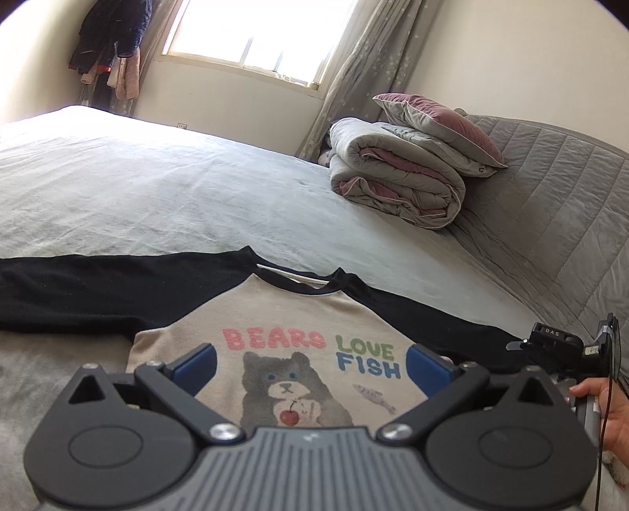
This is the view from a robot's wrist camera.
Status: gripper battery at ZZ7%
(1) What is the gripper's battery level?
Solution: The gripper's battery is at ZZ7%.
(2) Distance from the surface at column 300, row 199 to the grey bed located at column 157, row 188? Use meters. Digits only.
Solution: 0.372
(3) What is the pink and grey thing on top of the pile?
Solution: It is a pillow.
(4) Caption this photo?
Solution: Gripper facing a bear-print shirt on a bed
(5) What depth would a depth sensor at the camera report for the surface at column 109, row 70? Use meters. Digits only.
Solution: 1.356
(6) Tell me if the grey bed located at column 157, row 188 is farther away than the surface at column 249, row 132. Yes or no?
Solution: no
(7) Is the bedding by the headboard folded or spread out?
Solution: Folded in a pile
